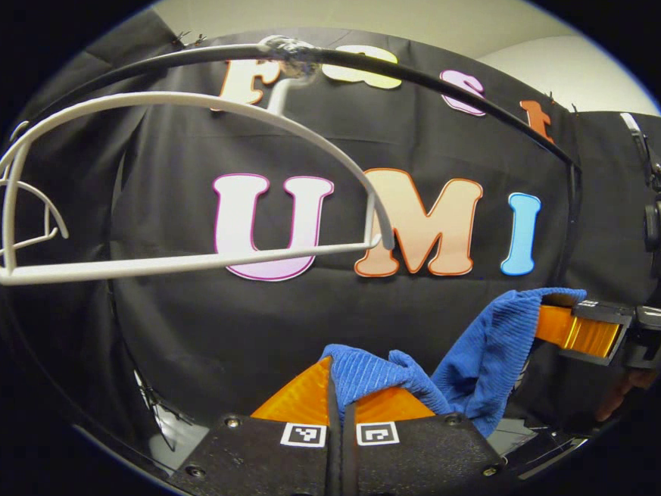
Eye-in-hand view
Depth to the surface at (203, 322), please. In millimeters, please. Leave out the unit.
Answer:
554
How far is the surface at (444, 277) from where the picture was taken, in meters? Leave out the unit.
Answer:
0.569
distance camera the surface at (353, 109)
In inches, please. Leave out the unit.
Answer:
20.7
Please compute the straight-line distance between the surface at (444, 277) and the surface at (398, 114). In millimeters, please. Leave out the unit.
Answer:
495
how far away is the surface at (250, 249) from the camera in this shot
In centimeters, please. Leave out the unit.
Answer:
56.9
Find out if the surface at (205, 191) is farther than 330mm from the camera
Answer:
Yep.
